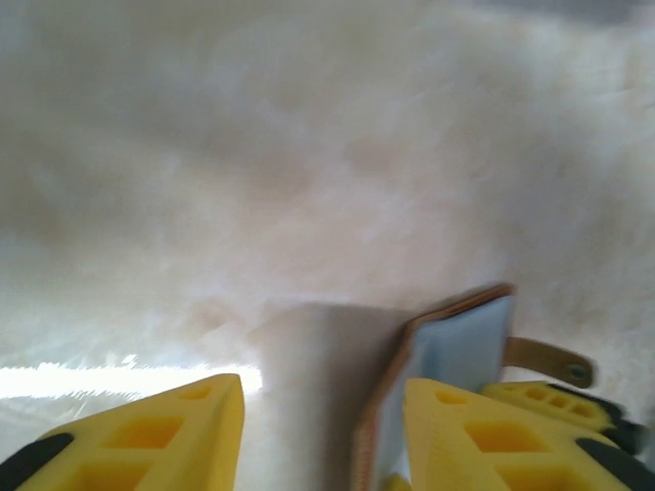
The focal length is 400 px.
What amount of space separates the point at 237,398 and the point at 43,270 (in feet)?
0.22

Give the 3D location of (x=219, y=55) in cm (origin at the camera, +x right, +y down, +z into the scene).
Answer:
(-3.1, -5.8, 12.1)

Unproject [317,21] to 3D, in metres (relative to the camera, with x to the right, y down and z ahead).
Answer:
(-0.001, -0.077, 0.135)

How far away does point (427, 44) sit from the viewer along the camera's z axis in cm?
16.3

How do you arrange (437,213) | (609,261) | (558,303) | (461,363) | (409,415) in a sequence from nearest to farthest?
(409,415), (437,213), (461,363), (558,303), (609,261)

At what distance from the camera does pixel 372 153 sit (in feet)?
0.53

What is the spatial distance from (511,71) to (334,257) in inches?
5.14

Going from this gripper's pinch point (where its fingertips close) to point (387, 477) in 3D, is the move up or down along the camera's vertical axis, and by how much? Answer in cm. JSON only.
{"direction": "down", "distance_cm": 7.4}

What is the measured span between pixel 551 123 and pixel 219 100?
0.635ft

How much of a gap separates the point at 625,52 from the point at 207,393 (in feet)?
1.03

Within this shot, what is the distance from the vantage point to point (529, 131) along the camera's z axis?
0.22 m

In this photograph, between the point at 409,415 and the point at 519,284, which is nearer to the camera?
the point at 409,415

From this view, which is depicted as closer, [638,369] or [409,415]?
[409,415]

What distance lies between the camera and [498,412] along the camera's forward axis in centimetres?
7.2

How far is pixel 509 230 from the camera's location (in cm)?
23.1

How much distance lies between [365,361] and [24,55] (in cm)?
16.7

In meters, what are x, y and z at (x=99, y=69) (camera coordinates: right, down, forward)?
(-0.058, -0.047, 0.105)

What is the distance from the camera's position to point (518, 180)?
223 mm

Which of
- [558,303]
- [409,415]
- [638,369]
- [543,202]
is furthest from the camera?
[638,369]

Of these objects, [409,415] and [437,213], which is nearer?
[409,415]

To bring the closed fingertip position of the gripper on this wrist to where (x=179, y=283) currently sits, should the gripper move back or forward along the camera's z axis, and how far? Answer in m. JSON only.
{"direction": "forward", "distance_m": 0.038}

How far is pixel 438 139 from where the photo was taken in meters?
0.18

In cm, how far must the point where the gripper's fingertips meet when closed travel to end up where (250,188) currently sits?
7.4

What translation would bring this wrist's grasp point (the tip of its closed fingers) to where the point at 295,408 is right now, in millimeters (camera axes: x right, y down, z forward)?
(-12, 35, 81)

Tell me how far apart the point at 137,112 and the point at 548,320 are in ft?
0.97

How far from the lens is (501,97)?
0.648ft

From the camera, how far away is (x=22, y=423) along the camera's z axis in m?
0.12
